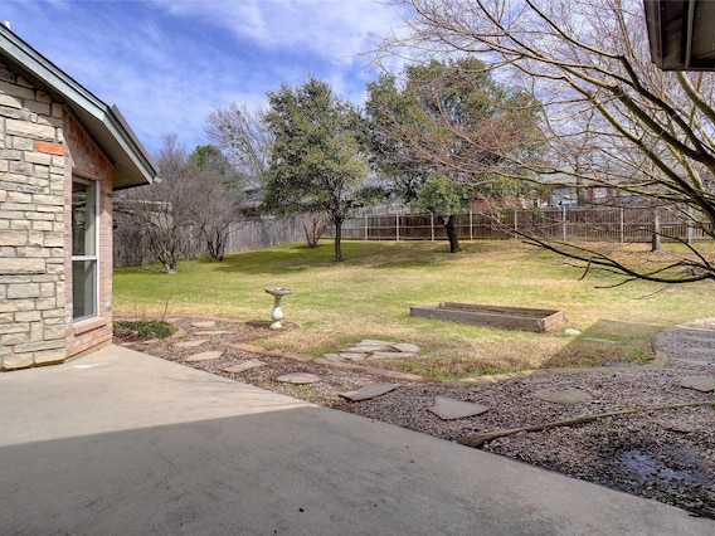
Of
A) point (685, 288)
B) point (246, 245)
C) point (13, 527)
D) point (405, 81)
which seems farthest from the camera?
point (246, 245)

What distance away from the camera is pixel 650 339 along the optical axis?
22.8ft

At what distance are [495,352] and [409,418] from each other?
8.48ft

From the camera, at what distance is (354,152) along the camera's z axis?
18.2m

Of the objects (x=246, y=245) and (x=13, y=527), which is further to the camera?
(x=246, y=245)

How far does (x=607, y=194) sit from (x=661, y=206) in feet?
1.18

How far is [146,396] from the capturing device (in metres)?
4.11

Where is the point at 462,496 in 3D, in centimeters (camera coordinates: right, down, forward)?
(56, 123, 247)

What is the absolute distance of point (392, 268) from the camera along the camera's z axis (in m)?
17.5

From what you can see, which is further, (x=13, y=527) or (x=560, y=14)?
(x=560, y=14)

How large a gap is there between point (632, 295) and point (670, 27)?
10.7 m

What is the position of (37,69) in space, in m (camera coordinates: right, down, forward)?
(-3.32, -2.05, 4.57)

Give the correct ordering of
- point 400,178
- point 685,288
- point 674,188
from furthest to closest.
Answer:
point 400,178, point 685,288, point 674,188

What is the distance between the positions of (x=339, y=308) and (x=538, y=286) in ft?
20.1

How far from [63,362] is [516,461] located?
16.1 feet

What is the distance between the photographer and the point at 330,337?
6802 mm

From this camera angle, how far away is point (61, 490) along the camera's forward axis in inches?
96.5

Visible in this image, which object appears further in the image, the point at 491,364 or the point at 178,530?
the point at 491,364

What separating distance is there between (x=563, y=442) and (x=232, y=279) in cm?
1383

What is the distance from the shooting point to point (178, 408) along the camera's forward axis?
3.82m

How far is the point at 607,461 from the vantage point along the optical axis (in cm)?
295

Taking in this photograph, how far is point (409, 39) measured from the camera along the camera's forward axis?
297 cm

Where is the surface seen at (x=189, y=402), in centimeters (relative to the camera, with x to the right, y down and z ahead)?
(-150, 119, 399)
